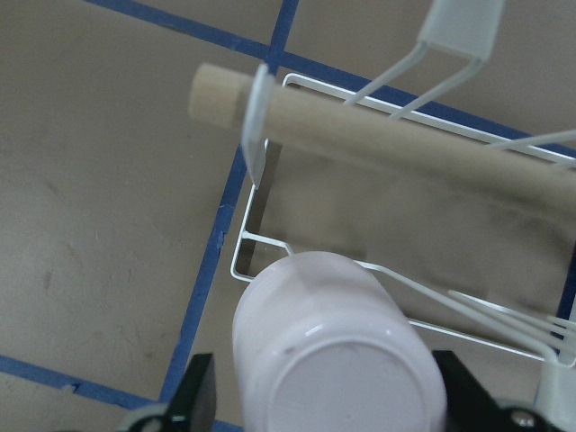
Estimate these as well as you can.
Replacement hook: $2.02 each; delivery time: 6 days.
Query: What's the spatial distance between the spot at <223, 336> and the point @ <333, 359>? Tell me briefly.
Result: My estimate is 16.9 cm.
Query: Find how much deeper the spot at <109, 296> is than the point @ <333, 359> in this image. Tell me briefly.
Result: The gap is 15.2 cm.
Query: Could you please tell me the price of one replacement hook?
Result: $2.02
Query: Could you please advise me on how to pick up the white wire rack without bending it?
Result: Hold it gently by a sturdy part of its frame and lift it slowly, without squeezing the thin wires.
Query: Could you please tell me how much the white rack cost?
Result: Sorry, the photo doesn't show its price.
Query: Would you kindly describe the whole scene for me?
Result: A white wire rack with a light brown rod across it is seen from above, over a grey-brown surface marked with blue lines. A smooth, rounded white object is in the foreground at the bottom, with dark gripper parts on either side of it.
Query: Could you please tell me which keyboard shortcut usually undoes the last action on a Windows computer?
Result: Ctrl + Z
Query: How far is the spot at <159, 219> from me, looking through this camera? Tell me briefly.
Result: Somewhere near 26.5 cm.
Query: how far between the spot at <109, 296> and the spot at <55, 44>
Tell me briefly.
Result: The distance is about 16.3 cm.
